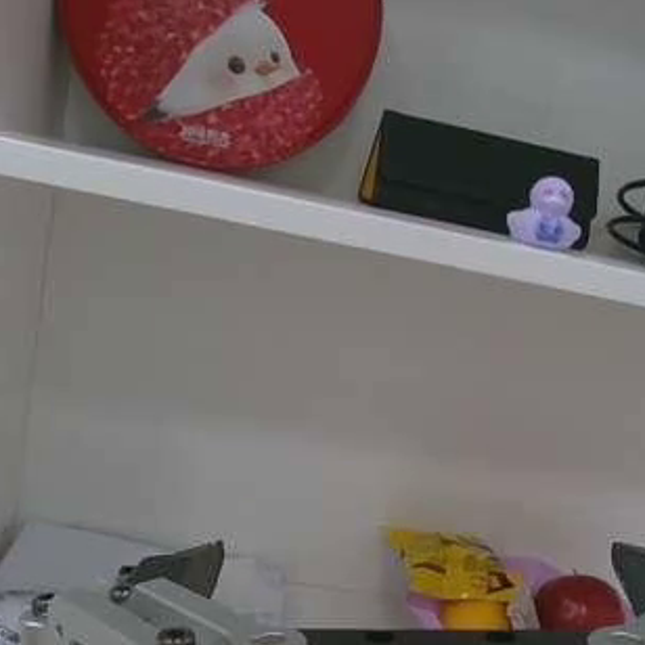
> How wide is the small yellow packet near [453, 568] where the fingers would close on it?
54 mm
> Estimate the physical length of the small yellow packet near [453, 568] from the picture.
94 mm
